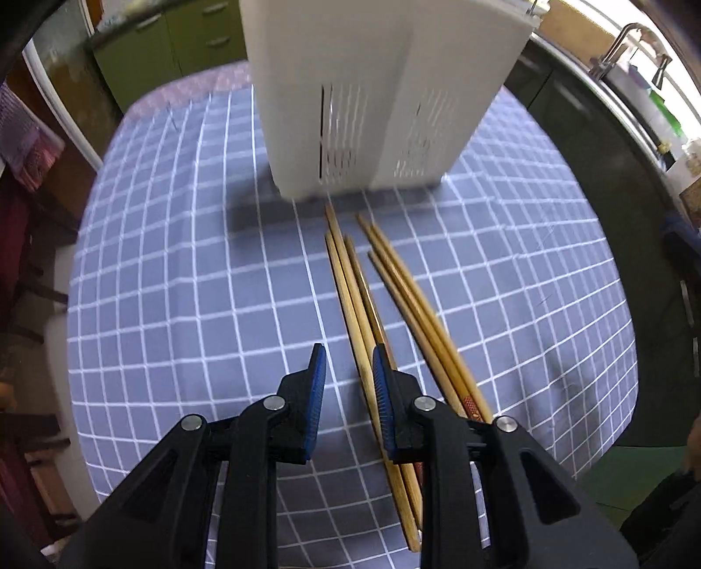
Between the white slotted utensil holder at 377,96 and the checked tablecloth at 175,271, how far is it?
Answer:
171mm
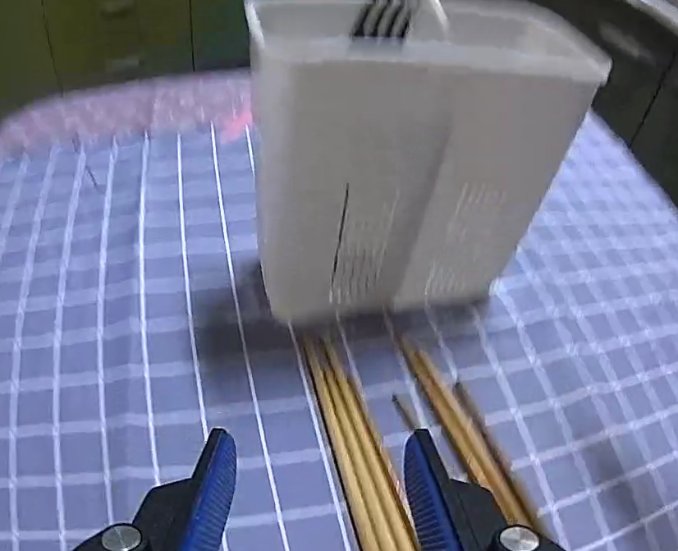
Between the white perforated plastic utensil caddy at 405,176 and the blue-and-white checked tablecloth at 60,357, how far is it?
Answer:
200mm
